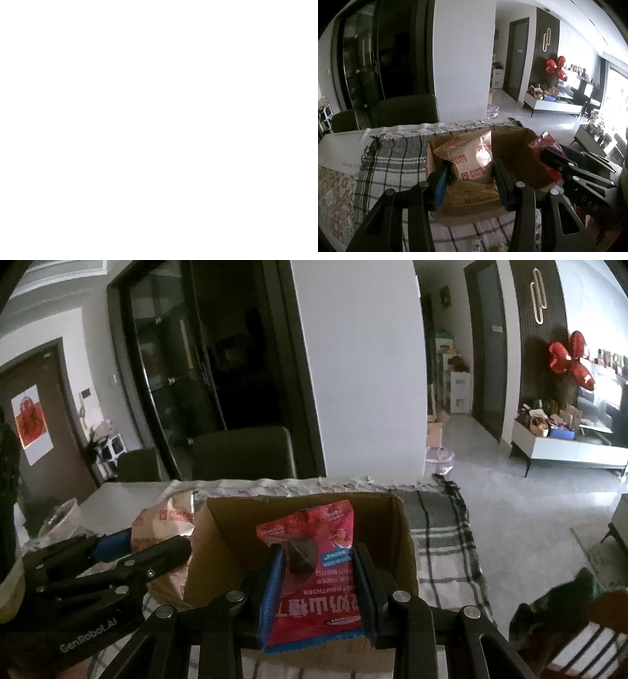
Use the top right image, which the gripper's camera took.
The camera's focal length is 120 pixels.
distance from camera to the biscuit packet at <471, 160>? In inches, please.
approx. 4 inches

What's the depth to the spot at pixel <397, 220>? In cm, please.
approx. 5 centimetres

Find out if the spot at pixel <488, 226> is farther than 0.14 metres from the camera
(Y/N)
Y

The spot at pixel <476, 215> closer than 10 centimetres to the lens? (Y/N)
N

